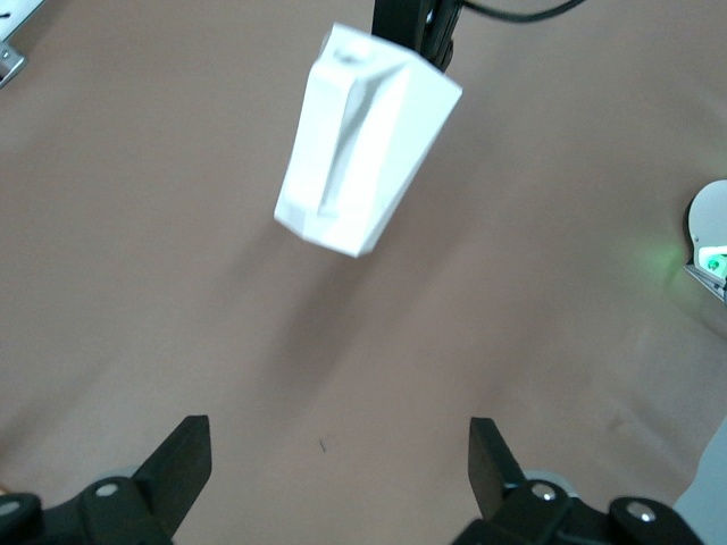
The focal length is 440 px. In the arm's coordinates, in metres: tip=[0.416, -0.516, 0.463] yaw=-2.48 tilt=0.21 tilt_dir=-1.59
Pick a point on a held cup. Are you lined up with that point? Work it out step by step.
Held cup: pixel (366, 137)
Going straight down, the gripper lands at: (317, 346)
Gap right in the image ≈ 0.029 m
Gap up in the image ≈ 0.170 m
Image right, in the arm's axes = (cos(yaw), sin(yaw)) = (cos(-2.48), sin(-2.48)) = (-0.789, -0.614)
Image up, in the arm's axes = (-sin(yaw), cos(yaw)) = (0.614, -0.789)
Move = gap right · image right + gap up · image up = 0.029 · (-0.789, -0.614) + 0.170 · (0.614, -0.789) = (0.081, -0.152) m
New position = tip + move = (0.416, -0.516) + (0.081, -0.152) = (0.497, -0.668) m
Length of the move = √(0.081² + (-0.152)²) = 0.172 m
Lined up (within 0.02 m)? 0.172 ≥ 0.02, so no
